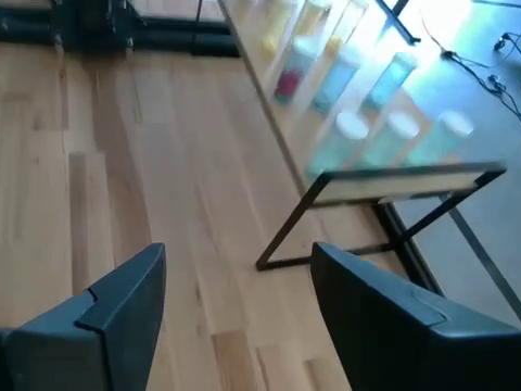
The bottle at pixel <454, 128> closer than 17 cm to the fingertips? no
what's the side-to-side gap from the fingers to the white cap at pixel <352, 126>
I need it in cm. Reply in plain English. The left/right displacement of the white cap at pixel <352, 126> relative to the tool tip is 10.4 cm right.
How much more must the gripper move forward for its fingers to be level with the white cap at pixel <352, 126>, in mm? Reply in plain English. Counting only the direction the gripper points, the white cap at pixel <352, 126> is ahead of the jaw tips by 190 mm.
